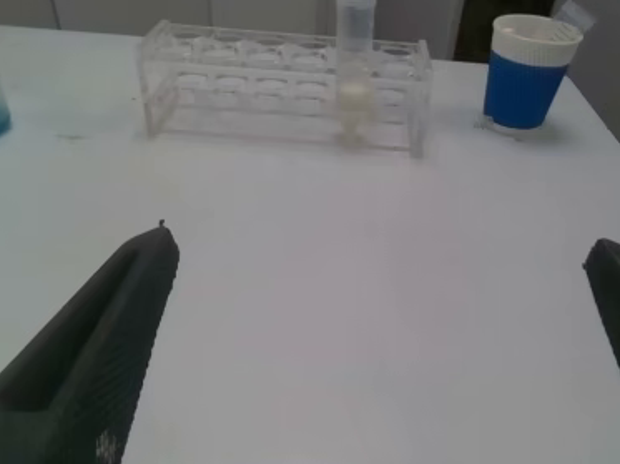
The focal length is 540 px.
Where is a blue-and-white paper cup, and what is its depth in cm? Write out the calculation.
Location: (534, 39)
Opposite edges: (526, 129), (539, 17)
Apparent size = sqrt((539 - 526)^2 + (129 - 17)^2) = 113 px
Real size ≈ 10.1 cm
Depth = focal length * real size / apparent size = 540 * 10.1 / 113 = 48.3 cm
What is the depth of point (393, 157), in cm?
46.4
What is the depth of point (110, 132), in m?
0.47
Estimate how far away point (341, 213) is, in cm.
39.6
